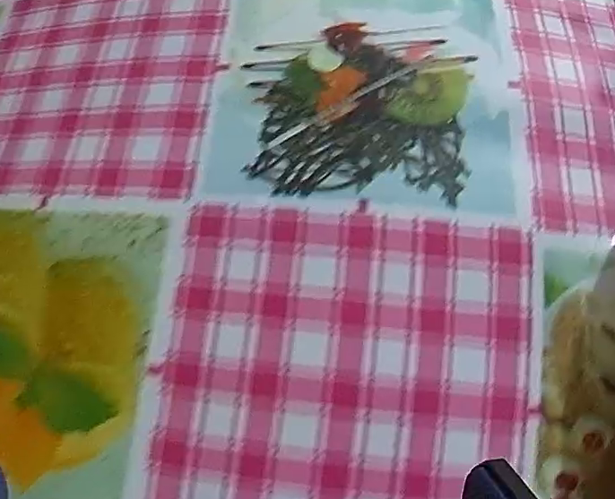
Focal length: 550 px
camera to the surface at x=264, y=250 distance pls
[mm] 187
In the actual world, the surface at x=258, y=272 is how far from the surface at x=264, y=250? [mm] 8
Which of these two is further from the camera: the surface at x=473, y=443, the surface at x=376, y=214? surface at x=376, y=214
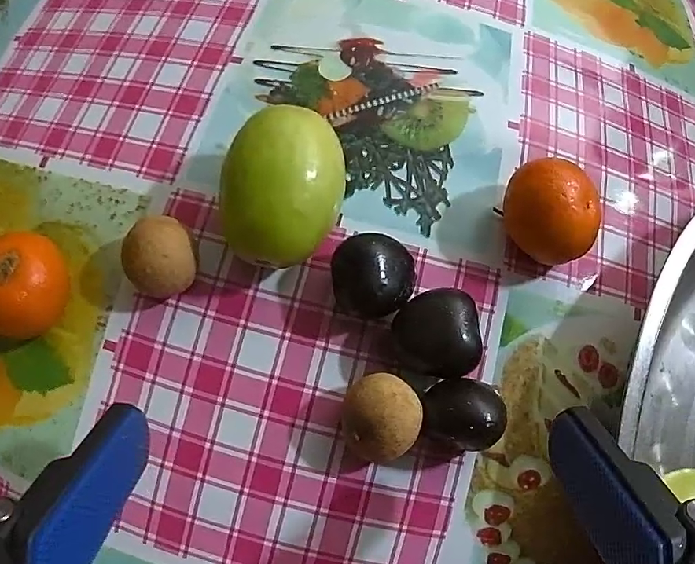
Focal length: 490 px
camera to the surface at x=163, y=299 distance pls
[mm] 155
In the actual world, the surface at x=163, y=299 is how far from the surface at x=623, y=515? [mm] 146
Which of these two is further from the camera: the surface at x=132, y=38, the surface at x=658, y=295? surface at x=132, y=38
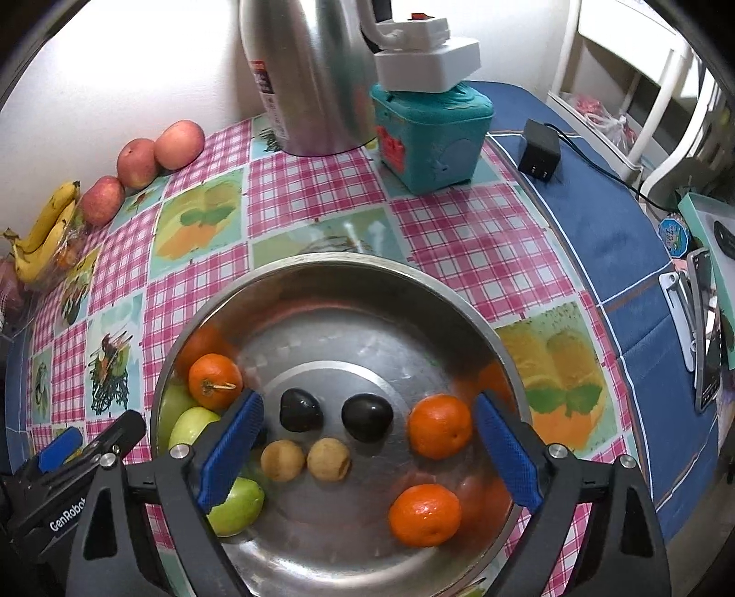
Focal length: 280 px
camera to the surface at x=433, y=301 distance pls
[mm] 156
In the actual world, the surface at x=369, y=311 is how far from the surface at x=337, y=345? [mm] 30
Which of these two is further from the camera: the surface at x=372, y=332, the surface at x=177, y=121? surface at x=177, y=121
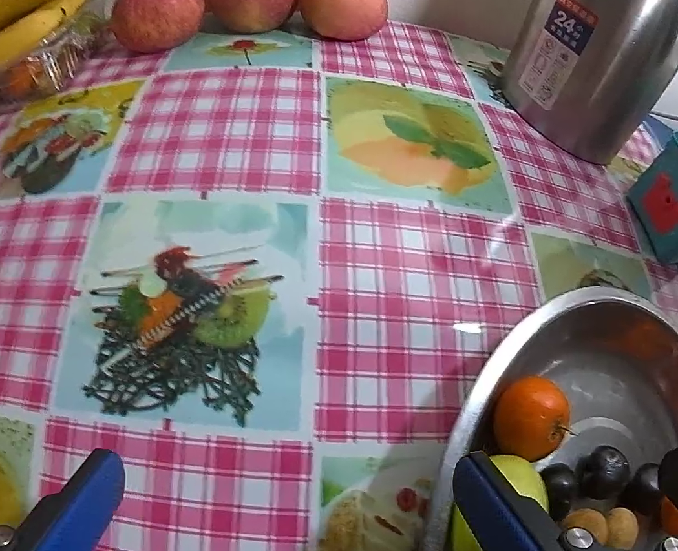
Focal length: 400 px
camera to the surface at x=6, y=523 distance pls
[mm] 105
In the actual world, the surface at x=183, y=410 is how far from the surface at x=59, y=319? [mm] 81
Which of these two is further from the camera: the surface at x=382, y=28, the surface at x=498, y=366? surface at x=382, y=28
